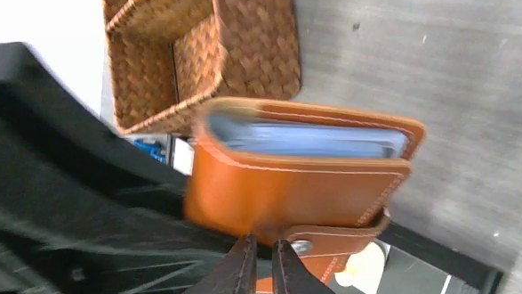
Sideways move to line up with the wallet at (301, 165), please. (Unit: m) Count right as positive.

+0.012

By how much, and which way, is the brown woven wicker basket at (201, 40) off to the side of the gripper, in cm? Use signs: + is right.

-7.0

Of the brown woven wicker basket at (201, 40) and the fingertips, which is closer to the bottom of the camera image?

the fingertips

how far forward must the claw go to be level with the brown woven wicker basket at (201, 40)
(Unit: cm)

29.8

